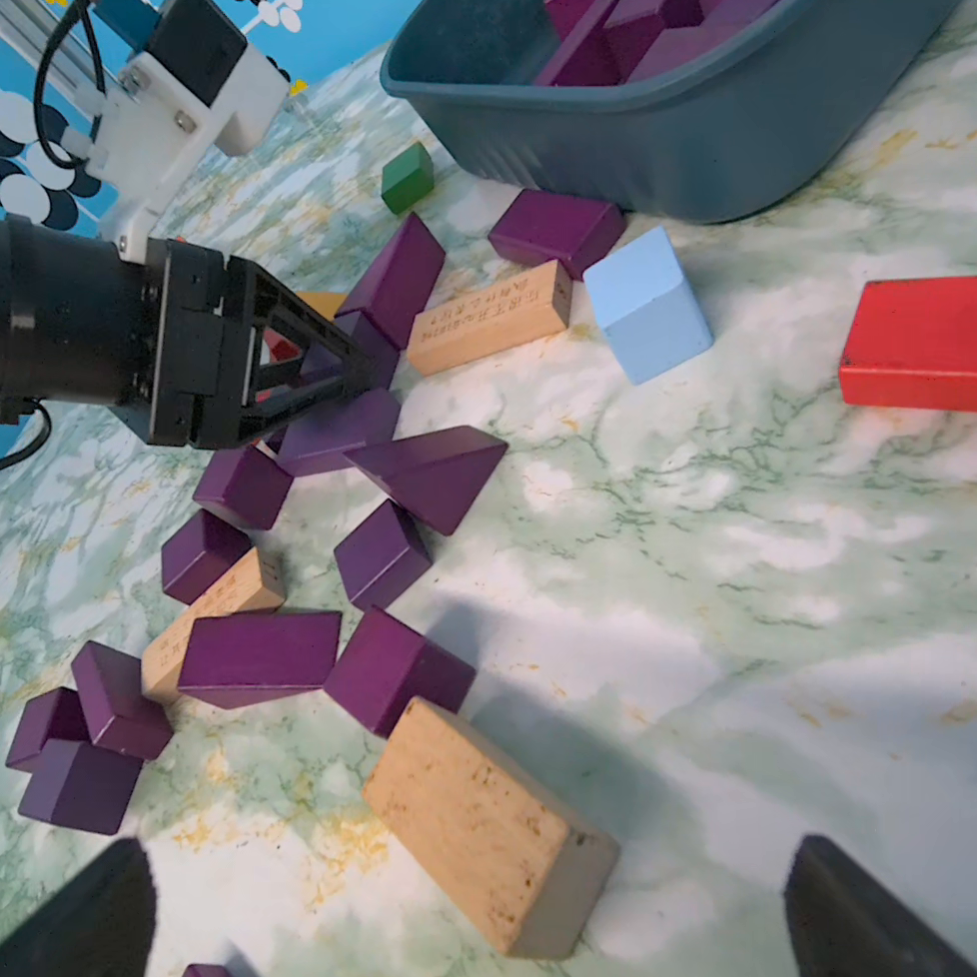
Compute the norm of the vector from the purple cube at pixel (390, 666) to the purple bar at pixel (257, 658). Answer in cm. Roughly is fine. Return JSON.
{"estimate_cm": 8}
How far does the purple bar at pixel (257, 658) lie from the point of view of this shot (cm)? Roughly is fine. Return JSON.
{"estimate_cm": 25}
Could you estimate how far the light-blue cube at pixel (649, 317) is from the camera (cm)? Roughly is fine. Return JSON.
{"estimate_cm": 21}
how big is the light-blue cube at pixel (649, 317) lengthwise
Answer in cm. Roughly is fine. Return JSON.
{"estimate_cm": 4}
